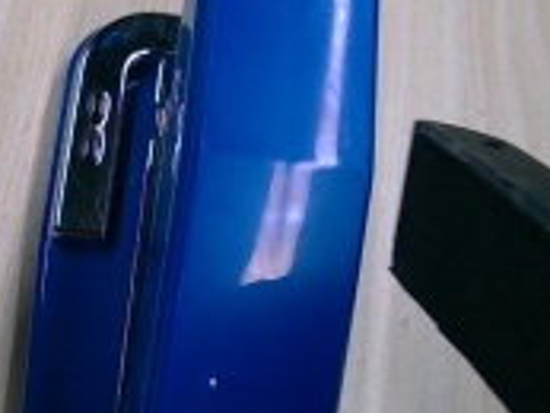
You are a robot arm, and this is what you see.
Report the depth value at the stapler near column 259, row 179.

3.5 inches.

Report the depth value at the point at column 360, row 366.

5.5 inches.

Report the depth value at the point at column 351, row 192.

3.6 inches.

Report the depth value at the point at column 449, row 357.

5.8 inches.

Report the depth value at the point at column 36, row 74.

5.4 inches.

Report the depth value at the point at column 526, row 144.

6.6 inches.

